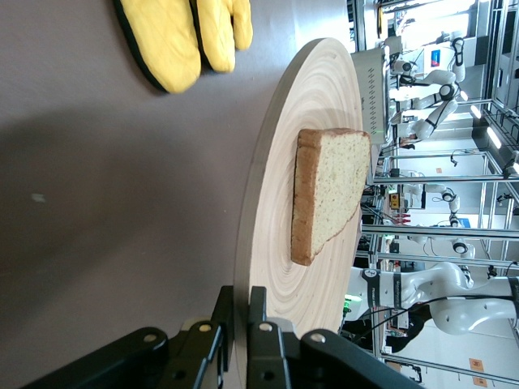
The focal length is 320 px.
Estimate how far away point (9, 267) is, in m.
0.20
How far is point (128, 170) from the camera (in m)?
0.28
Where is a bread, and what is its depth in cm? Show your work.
Position in the image: (332, 190)
Edge pixels: (326, 241), (334, 129)
Apparent span = sqrt((334 - 326)**2 + (241 - 129)**2) = 112 px
Real span ~ 9.9 cm
Distance from the camera = focal length * real span / apparent span = 320 * 9.9 / 112 = 28.3 cm
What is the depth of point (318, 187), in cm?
24.4
